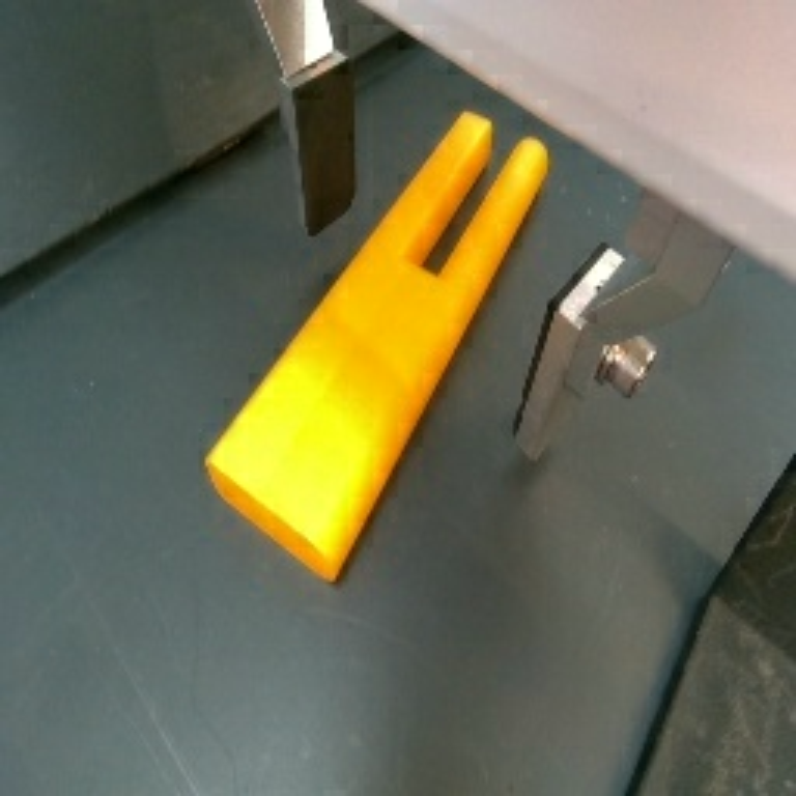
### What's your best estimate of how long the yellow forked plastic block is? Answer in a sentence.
Physically, the yellow forked plastic block is about 5.8 inches in length.

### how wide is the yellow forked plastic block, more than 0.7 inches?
Yes.

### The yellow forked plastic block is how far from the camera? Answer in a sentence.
The photo places the yellow forked plastic block at a depth of 4.8 inches.

